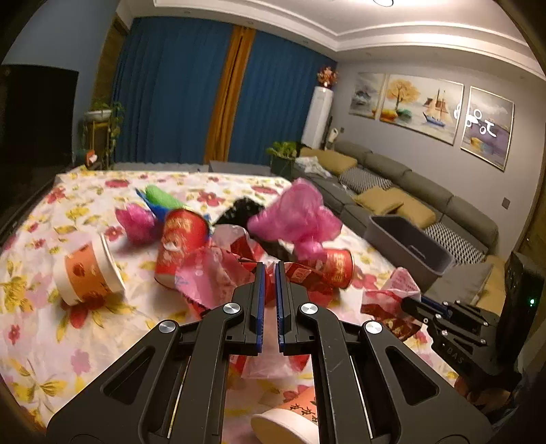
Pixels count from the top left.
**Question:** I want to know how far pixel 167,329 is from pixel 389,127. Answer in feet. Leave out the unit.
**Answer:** 9.9

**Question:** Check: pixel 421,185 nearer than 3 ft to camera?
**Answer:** Nope.

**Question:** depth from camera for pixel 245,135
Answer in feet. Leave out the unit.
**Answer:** 10.3

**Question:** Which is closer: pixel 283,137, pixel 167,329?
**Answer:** pixel 167,329

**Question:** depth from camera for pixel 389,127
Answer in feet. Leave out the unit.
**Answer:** 7.4

